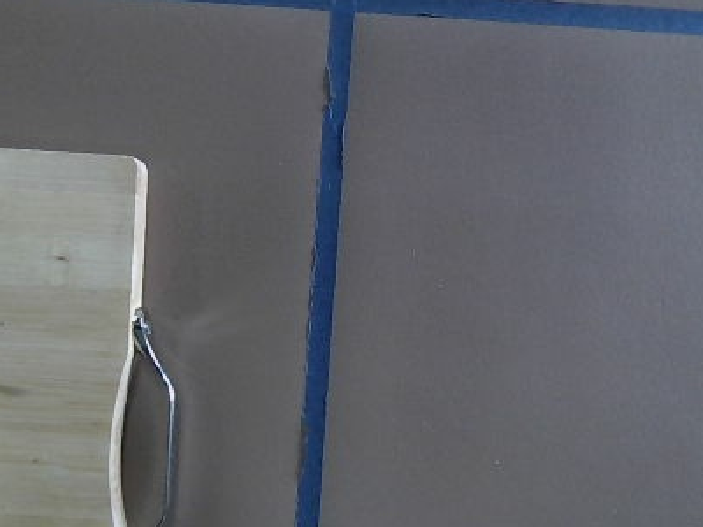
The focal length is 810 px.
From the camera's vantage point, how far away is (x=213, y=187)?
0.348m

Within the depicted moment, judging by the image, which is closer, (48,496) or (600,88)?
(48,496)

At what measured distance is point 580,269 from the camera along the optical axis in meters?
0.348

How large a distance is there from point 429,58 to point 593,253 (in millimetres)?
108

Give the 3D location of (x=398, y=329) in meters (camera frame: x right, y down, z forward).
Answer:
(0.020, 0.028, 0.347)

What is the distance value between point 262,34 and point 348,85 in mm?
42

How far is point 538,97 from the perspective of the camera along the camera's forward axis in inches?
13.76

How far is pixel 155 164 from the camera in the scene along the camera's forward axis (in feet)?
1.141

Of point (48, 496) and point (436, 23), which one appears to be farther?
point (436, 23)

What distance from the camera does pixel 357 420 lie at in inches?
13.59

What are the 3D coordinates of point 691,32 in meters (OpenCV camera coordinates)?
(0.144, -0.098, 0.351)

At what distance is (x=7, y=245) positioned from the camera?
332mm

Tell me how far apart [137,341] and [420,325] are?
0.119 metres

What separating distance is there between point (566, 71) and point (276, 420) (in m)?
0.193

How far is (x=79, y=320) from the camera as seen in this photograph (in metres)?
0.331

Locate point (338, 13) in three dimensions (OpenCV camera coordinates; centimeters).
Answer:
(-0.6, -10.6, 35.0)

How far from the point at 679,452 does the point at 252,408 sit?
18.5 cm

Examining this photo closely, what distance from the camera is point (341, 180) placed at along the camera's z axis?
13.71 inches

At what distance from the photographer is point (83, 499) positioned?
329 mm

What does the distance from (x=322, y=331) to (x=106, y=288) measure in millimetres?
91
